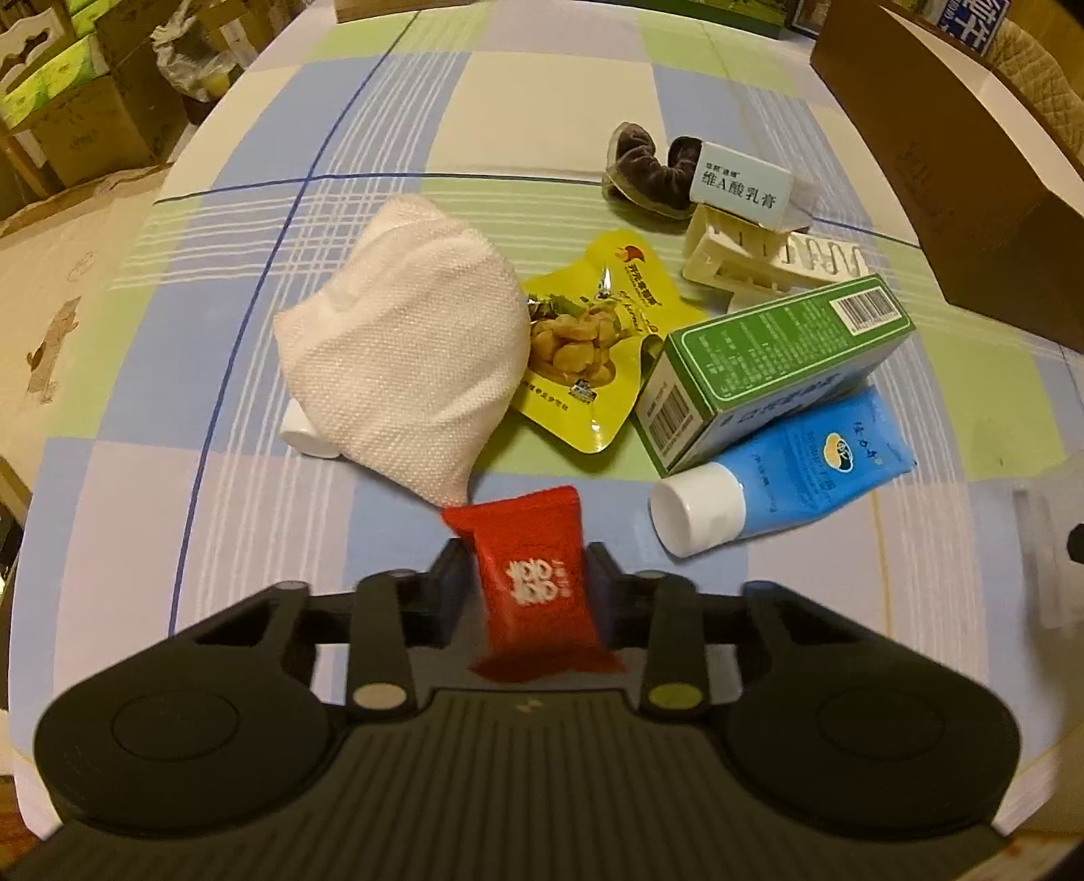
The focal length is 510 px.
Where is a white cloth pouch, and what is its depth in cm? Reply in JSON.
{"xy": [404, 359], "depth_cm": 15.1}
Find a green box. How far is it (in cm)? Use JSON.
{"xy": [728, 374], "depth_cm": 14.1}
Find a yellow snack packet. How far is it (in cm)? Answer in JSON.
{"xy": [600, 313], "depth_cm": 19.3}
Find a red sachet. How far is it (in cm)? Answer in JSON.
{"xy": [528, 539], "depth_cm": 14.8}
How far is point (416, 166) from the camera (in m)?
0.257
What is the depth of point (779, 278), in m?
0.189
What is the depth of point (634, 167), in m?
0.220
